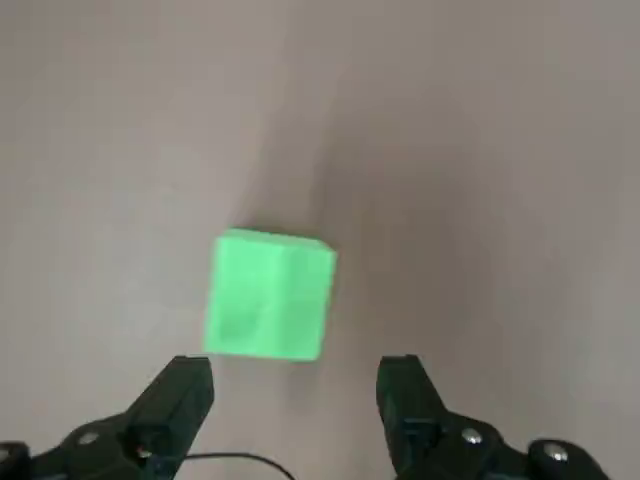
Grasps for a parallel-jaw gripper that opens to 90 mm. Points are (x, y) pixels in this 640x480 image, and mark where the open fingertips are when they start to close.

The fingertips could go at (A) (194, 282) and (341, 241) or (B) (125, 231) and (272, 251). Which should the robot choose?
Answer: A

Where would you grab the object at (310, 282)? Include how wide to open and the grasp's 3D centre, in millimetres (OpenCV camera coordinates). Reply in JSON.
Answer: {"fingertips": [[199, 279], [338, 297]], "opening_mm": 82, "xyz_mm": [-31, 26, 229]}

